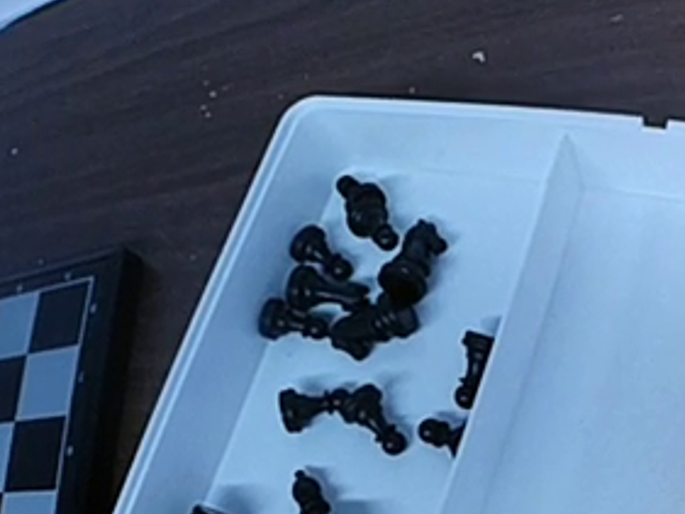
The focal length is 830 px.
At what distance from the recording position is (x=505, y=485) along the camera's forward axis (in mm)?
245

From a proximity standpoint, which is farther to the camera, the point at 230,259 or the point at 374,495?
the point at 230,259

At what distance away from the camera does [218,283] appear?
287 mm

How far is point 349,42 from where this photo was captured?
382 millimetres

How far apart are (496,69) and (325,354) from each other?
139mm

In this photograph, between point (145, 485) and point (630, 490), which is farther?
point (145, 485)

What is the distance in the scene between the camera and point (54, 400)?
1.075ft

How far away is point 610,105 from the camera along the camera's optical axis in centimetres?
30.3

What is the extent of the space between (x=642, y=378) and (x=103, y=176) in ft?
0.94

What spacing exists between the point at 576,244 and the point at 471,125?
55 mm

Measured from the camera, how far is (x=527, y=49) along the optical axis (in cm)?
33.4

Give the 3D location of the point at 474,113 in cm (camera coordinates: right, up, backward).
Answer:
(4.4, 5.0, -27.9)

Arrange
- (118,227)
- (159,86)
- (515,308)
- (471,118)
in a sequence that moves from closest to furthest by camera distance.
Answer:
(515,308) < (471,118) < (118,227) < (159,86)

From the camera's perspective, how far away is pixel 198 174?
38.0 centimetres

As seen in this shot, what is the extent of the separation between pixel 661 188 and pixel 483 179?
6.7 centimetres

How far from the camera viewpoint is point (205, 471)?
286 millimetres

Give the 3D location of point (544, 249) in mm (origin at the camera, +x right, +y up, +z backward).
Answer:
(65, 3, -263)

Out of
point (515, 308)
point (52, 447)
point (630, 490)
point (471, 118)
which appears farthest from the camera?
point (52, 447)

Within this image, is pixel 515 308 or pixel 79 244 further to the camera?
pixel 79 244

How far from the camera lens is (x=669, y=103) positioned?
293 millimetres

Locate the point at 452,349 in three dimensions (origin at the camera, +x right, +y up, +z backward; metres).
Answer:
(0.037, -0.031, -0.276)

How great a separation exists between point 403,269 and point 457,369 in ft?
0.13

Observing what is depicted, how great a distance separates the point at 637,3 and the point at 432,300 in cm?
15.8
